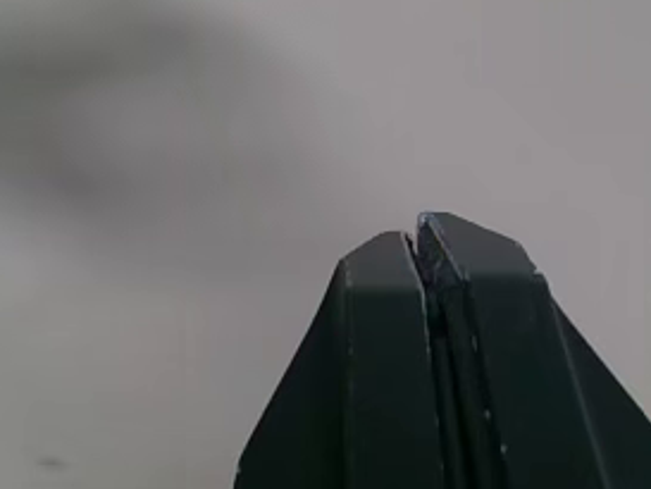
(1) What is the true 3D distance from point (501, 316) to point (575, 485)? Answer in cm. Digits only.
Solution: 1.5
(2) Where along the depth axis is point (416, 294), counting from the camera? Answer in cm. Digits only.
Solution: 7.6
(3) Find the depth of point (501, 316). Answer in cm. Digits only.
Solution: 7.2
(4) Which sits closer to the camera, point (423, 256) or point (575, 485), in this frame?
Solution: point (575, 485)
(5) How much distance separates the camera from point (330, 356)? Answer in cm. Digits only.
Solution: 7.3
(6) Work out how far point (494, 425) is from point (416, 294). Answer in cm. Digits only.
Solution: 1.5
